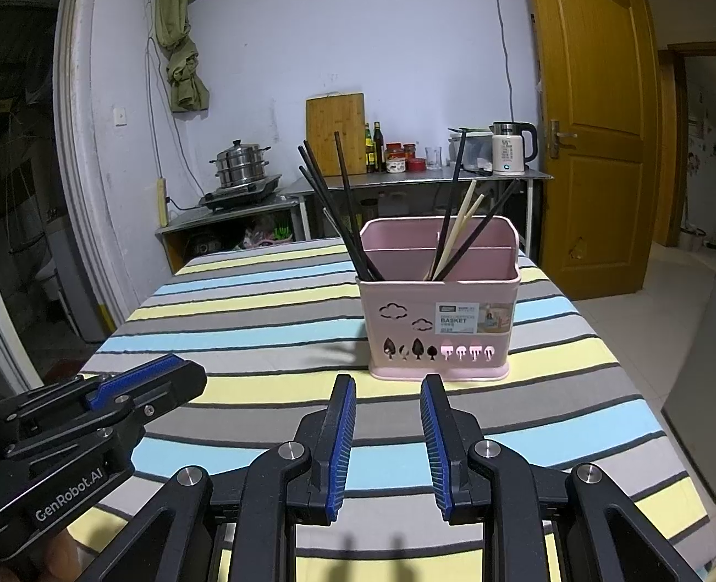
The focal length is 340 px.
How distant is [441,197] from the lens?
1682 millimetres

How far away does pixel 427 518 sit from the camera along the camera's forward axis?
0.638 ft

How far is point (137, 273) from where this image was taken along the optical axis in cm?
126.6

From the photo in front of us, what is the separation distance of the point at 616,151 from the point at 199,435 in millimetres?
1897

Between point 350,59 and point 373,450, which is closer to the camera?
point 373,450

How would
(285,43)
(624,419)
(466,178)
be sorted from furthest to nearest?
(285,43)
(466,178)
(624,419)

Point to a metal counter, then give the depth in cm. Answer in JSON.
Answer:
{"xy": [416, 177], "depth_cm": 137.0}

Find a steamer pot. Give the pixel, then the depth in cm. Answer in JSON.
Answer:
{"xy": [240, 164], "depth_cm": 141.3}

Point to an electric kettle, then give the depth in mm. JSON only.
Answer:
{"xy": [511, 148], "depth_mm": 1197}

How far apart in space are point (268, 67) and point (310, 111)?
36.3 cm

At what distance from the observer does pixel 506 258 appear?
29.5 cm

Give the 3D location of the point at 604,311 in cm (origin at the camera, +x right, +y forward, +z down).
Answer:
(131.3, 146.7, 10.3)

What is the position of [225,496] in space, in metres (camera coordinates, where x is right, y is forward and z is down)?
(-0.033, 0.067, 0.049)

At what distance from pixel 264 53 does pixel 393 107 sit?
2.520 feet

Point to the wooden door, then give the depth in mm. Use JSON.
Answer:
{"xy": [592, 114], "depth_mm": 1147}

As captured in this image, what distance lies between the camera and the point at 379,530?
19.2 centimetres

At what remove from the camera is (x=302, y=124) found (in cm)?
161.0

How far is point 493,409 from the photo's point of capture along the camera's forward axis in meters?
0.275

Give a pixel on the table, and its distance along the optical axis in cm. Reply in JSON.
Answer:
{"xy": [256, 317], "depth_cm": 48.9}

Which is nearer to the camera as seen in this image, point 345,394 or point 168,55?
point 345,394

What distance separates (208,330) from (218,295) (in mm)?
124

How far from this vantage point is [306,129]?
64.02 inches

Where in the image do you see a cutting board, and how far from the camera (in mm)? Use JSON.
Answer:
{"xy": [336, 113], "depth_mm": 1540}
